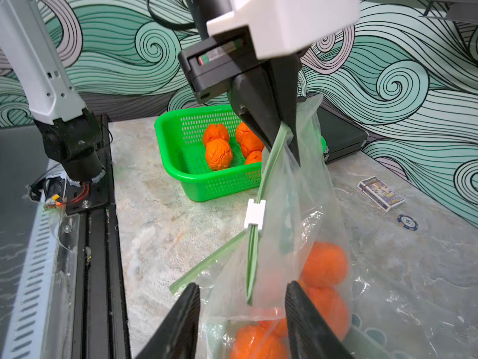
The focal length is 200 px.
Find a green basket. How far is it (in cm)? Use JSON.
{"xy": [182, 125], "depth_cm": 52.8}
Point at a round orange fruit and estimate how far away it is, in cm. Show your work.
Position in the image: (217, 151)
Edges: (205, 157), (231, 151)
Size in pixels = √((231 - 205)² + (157 - 151)²) = 27 px
Real size ≈ 6.3 cm
Depth = focal length · real size / size in pixels = 200 · 6.3 / 27 = 46.7 cm
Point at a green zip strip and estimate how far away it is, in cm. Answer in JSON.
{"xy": [283, 131], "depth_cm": 14.9}
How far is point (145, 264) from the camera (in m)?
0.33
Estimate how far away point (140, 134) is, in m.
0.59
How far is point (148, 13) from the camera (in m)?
0.55
